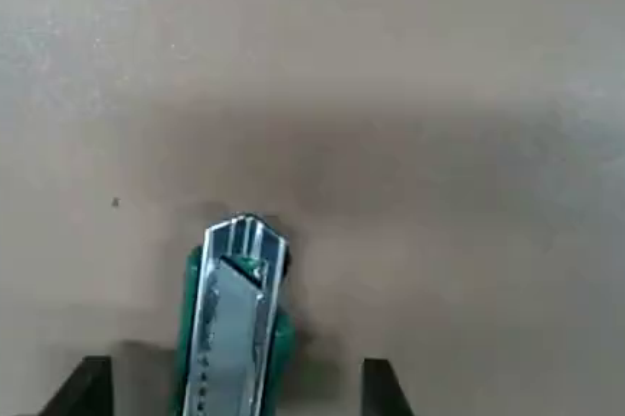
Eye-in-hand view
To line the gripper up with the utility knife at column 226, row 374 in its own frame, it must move 0.2 inches up.
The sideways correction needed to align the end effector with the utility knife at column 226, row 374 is 0.1 inches to the left.
